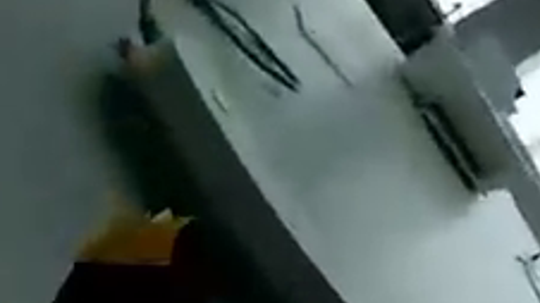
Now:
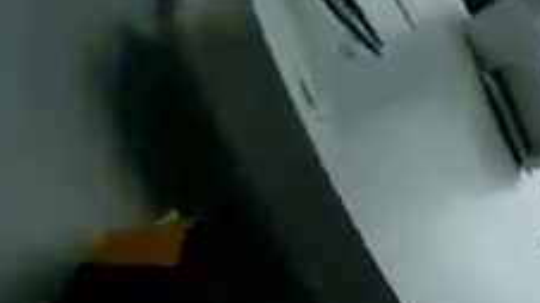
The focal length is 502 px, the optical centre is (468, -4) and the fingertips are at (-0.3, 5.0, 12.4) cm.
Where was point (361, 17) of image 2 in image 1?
[276, 59]
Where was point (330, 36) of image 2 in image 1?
[246, 75]
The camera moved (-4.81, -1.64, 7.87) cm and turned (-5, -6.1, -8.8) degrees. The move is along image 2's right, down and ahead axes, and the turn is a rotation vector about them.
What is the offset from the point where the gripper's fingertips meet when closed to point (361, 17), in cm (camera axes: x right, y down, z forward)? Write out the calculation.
Same point in image 1: (276, 59)
Lens distortion: too large to triangulate
Estimated depth: about 37.3 cm
Right of the camera = (x - centre x) * depth / focal length = (361 - 468) * 37.3 / 502 = -8.0 cm
Down from the camera = (y - centre y) * depth / focal length = (17 - (-4)) * 37.3 / 502 = 1.6 cm
From the fingertips = (right, down, depth) - fingertips = (-8.0, 1.6, 37.3) - (-0.3, 5.0, 12.4) = (-7.7, -3.4, 24.9) cm
Between the fingers? no
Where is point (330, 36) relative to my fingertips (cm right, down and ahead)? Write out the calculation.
Same point in image 1: (246, 75)
Lens distortion: too large to triangulate
Estimated depth: about 31.1 cm
Right of the camera: about -8.7 cm
Down from the camera: about 2.6 cm
From the fingertips = (right, down, depth) - fingertips = (-8.7, 2.6, 31.1) - (-0.3, 5.0, 12.4) = (-8.4, -2.4, 18.7) cm
Between the fingers? no
